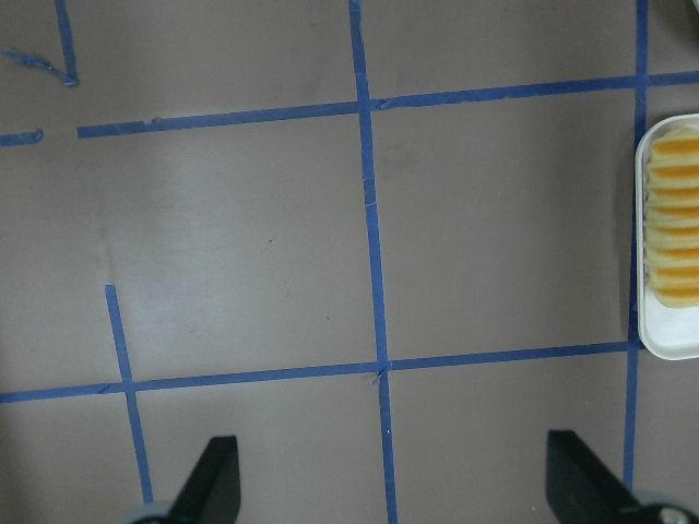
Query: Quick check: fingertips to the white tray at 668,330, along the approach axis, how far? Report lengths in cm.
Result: ~31.3 cm
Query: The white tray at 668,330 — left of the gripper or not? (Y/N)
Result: N
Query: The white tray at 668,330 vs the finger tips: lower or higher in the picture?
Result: higher
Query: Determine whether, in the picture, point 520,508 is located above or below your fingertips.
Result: below
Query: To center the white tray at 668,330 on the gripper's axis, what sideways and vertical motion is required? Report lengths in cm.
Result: right by 28.5 cm / down by 4.1 cm
